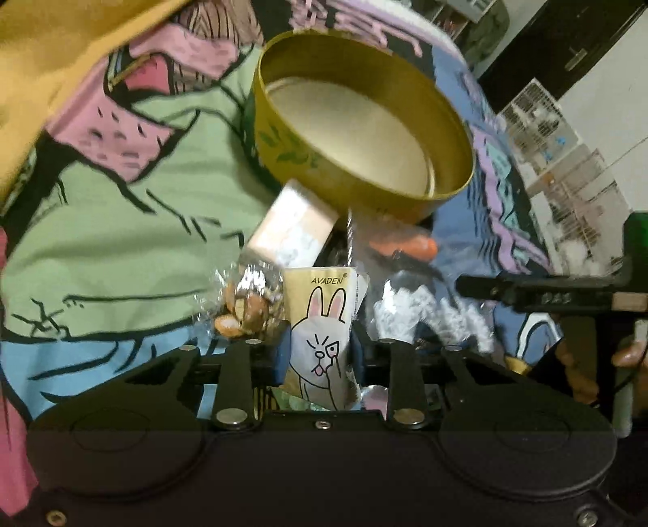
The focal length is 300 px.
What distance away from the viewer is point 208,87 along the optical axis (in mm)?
309

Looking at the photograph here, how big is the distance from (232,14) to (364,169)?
386 mm

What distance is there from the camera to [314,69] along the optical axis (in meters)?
0.385

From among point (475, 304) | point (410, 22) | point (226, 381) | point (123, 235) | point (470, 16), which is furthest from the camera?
point (470, 16)

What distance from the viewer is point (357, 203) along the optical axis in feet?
0.859

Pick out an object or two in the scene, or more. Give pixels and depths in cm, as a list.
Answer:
- rabbit drawing (320,337): 12.4 cm
- white-labelled packet (292,231): 24.7 cm
- round gold tin (365,134): 38.6 cm
- orange tube (409,245): 29.1 cm

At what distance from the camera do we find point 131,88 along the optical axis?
0.848 feet

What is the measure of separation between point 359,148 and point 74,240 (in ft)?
1.098

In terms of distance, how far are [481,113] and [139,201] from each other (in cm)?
69.2

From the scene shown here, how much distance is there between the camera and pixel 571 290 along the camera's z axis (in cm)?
14.8

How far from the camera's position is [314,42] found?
33.4 centimetres

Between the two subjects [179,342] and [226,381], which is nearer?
[226,381]

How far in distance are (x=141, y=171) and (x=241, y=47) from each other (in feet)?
0.867

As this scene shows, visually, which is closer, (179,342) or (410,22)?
(179,342)

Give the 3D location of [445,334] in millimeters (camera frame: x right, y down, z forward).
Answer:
(112, 73, 251)

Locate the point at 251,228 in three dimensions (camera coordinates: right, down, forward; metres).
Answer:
(-0.062, -0.023, 0.260)

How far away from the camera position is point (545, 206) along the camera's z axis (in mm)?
1334

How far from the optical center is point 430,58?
59.9 cm
